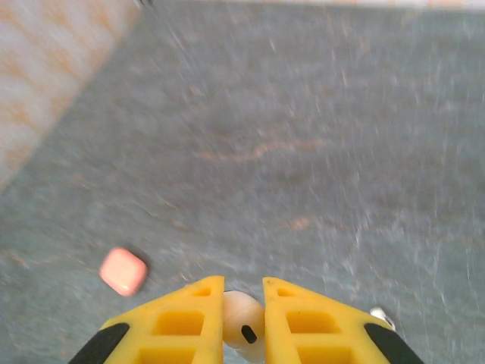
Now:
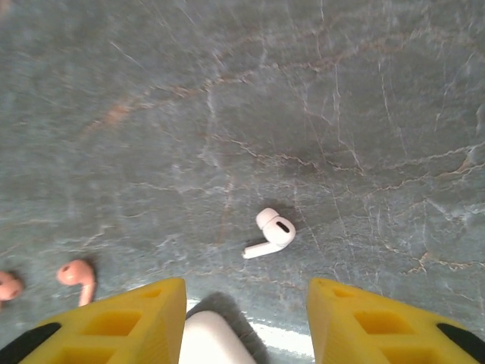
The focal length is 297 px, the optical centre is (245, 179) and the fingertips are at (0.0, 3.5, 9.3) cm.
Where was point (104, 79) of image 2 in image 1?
[298, 204]
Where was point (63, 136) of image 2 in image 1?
[264, 225]
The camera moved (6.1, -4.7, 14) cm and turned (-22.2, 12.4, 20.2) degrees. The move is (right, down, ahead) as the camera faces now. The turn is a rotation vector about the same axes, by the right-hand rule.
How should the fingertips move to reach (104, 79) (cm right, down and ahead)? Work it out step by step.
Match in image 1: (298, 204)
Lens distortion: small
With the camera's turn undone = (298, 204) rotated by (22.2, -12.4, -20.2) degrees = (219, 79)
Shift in x = 219 − 104 = 115 px
Pixels from centre = 219 − 245 = -26 px
Depth = (focal length × move right − pixels from centre × move ahead) / shift = (297 × 6.1 − (-26) × 14) / 115 = (1811.7 − (-364)) / 115 = 2175.7 / 115 = 18.9 cm
Right of the camera = (x − centre x) × depth / focal length = (104 − 245) × 18.9 / 297 = -9.0 cm
Down from the camera = (y − centre y) × depth / focal length = (79 − 179) × 18.9 / 297 = -6.4 cm
Offset = (right, down, depth) − fingertips = (-9.0, -6.4, 18.9) − (0.0, 3.5, 9.3) = (-9.0, -9.9, 9.6) cm
Is that point where the fingertips would close? no
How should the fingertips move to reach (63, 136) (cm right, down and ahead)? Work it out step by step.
Match in image 1: (264, 225)
Lens distortion: small
With the camera's turn undone = (264, 225) rotated by (22.2, -12.4, -20.2) degrees = (194, 112)
Shift in x = 194 − 63 = 131 px
Pixels from centre = 194 − 245 = -51 px
Depth = (focal length × move right − pixels from centre × move ahead) / shift = (297 × 6.1 − (-51) × 14) / 131 = (1811.7 − (-714)) / 131 = 2525.7 / 131 = 19.3 cm
Right of the camera = (x − centre x) × depth / focal length = (63 − 245) × 19.3 / 297 = -11.8 cm
Down from the camera = (y − centre y) × depth / focal length = (136 − 179) × 19.3 / 297 = -2.8 cm
Offset = (right, down, depth) − fingertips = (-11.8, -2.8, 19.3) − (0.0, 3.5, 9.3) = (-11.8, -6.3, 10.0) cm
Is that point where the fingertips would close? no
